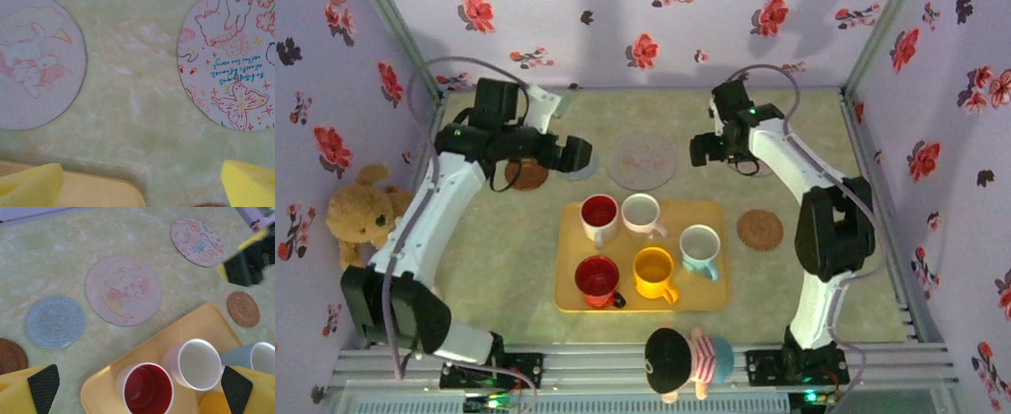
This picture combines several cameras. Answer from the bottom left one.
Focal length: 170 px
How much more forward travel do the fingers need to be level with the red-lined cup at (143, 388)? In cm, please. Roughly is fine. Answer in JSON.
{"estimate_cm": 14}
